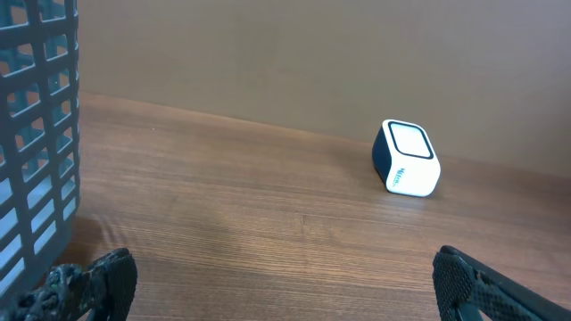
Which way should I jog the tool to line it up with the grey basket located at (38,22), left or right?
Left.
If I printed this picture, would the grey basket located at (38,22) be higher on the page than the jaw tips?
Yes.
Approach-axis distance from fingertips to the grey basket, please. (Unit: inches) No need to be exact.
Around 4 inches.
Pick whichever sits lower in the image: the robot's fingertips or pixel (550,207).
The robot's fingertips.
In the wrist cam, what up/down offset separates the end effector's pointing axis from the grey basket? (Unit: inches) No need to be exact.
Up 3 inches.
